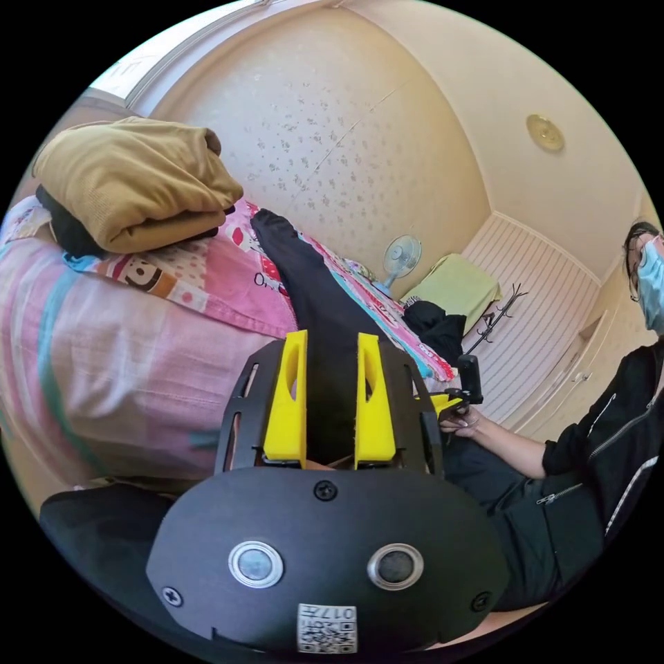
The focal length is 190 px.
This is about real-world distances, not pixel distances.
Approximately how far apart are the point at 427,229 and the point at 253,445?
2894mm

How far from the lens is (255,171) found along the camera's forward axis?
45.37 inches

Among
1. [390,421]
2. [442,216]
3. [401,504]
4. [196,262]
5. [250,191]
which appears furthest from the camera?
[442,216]

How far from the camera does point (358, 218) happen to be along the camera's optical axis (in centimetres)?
180.3

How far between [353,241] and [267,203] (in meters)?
0.992

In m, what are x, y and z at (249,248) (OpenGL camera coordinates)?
(-0.219, 0.235, -0.448)

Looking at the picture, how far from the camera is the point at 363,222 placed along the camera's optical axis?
6.087 feet

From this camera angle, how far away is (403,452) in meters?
0.061

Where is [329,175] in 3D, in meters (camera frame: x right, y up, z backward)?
(-0.036, 1.477, -1.395)

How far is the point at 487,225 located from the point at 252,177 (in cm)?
354.5

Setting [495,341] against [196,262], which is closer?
[196,262]

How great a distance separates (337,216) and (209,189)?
6.026 ft

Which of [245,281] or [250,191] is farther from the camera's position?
[250,191]

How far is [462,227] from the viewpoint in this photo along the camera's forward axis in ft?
7.643

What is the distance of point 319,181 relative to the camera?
55.40 inches

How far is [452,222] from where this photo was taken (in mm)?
2217

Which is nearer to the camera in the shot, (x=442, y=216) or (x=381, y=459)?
(x=381, y=459)

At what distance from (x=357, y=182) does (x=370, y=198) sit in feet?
0.769

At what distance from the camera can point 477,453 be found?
0.394m

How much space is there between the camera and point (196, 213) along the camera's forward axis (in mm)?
187

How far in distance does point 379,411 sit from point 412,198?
8.407 feet

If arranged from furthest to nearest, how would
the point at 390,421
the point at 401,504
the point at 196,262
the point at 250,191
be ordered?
1. the point at 250,191
2. the point at 196,262
3. the point at 390,421
4. the point at 401,504

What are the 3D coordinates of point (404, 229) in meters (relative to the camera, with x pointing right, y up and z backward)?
(0.883, 1.344, -2.095)
